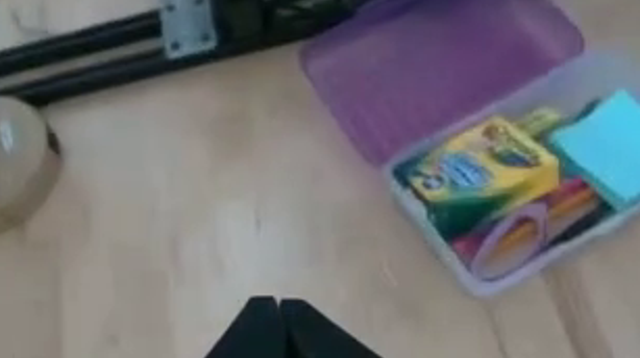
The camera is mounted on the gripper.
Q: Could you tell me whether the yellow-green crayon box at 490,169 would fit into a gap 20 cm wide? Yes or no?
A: yes
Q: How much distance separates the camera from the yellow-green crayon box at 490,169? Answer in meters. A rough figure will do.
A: approximately 0.51 m
